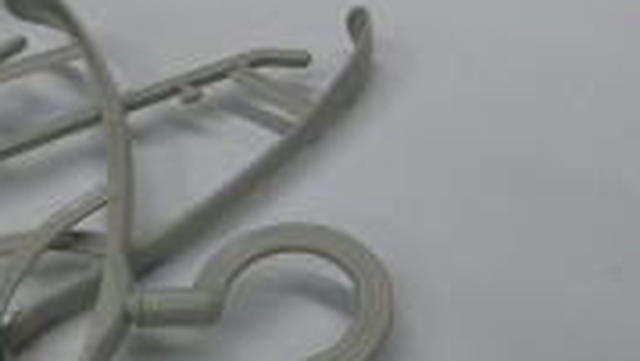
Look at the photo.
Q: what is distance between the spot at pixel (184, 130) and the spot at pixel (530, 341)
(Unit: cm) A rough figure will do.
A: 18
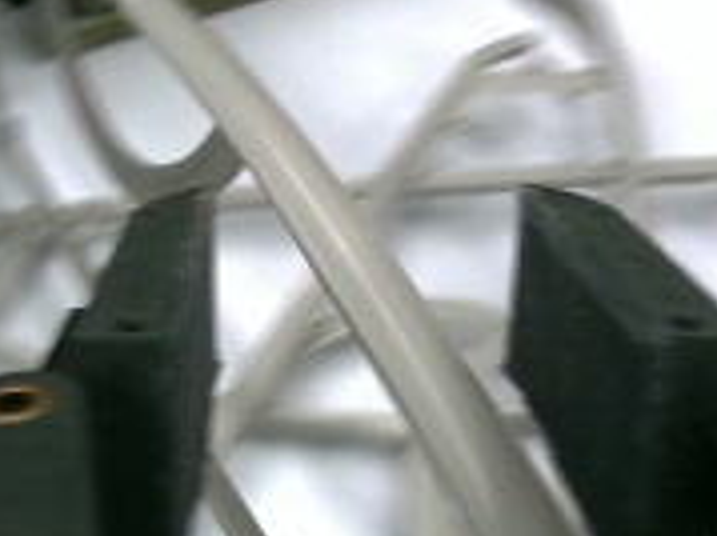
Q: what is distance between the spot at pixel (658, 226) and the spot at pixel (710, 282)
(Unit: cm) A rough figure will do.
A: 3
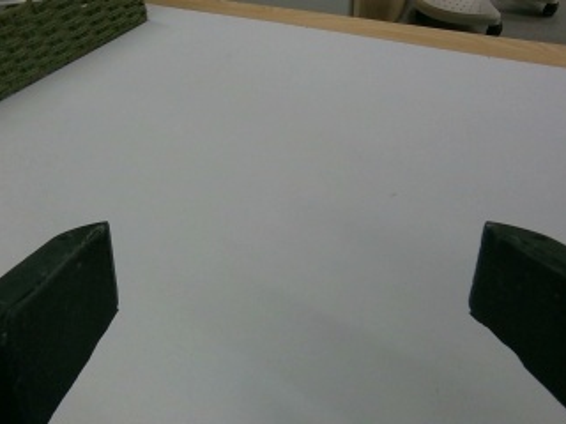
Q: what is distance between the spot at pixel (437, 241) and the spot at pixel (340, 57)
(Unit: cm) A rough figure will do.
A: 25
